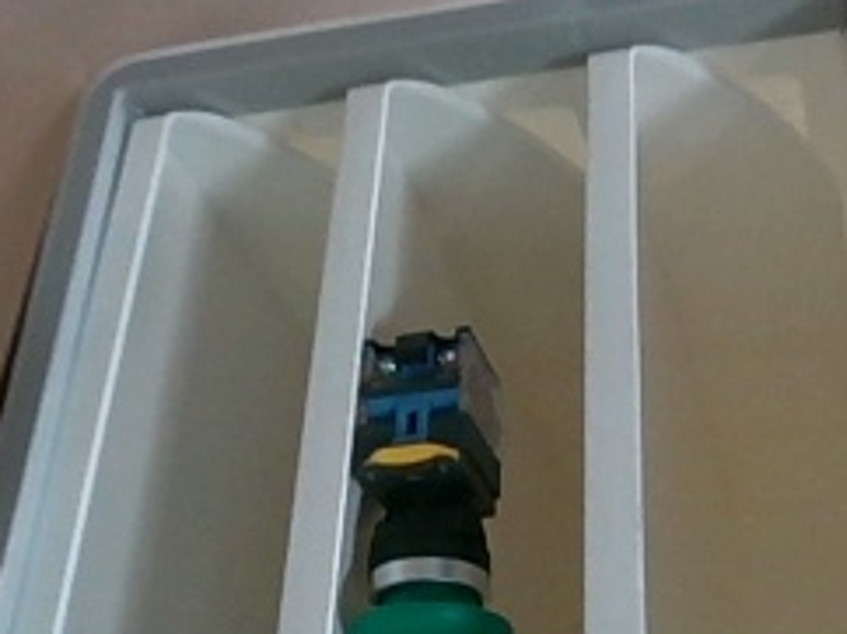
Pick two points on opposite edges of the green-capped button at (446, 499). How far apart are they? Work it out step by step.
Real size: about 3.3 cm
Edge pixels: (362, 499), (498, 499)
Size in the image = 498 - 362 = 136 px
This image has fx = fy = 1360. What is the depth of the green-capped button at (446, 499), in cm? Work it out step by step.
Depth = focal length * real size / size in the image = 1360 * 3.3 / 136 = 33.0 cm
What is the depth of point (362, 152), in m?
0.36
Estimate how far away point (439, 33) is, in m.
0.36
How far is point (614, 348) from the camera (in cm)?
30.7
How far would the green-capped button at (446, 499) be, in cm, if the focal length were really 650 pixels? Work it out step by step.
Depth = focal length * real size / size in the image = 650 * 3.3 / 136 = 15.8 cm
